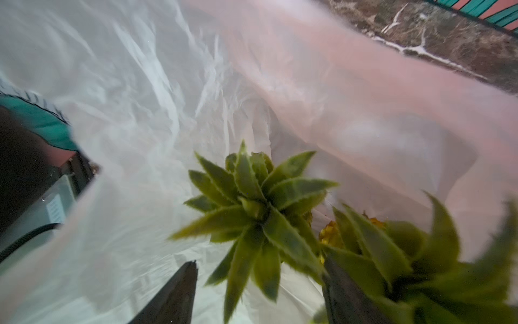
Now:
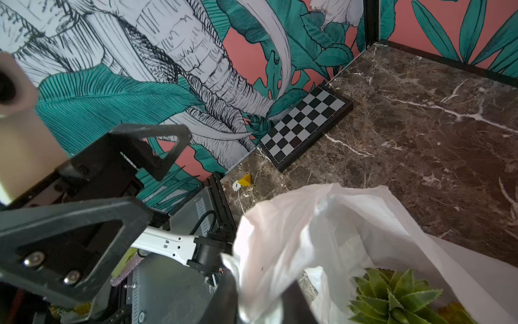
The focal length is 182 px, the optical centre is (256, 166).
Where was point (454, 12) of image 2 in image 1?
out of view
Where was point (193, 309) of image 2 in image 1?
out of view
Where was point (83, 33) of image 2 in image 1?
out of view
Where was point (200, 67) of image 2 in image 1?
out of view
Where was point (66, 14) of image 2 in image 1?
out of view
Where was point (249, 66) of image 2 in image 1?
out of view
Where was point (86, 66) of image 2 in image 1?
out of view
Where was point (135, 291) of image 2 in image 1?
out of view
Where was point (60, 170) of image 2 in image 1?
moved
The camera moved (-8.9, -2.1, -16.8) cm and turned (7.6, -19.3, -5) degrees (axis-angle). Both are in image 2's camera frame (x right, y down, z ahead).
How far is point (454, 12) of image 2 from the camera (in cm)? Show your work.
Same point in image 1: out of view, so can't triangulate
Depth by eye ≈ 41.5 cm
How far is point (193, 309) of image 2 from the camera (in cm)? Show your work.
Same point in image 1: out of view, so can't triangulate
Depth by eye ≈ 53.4 cm
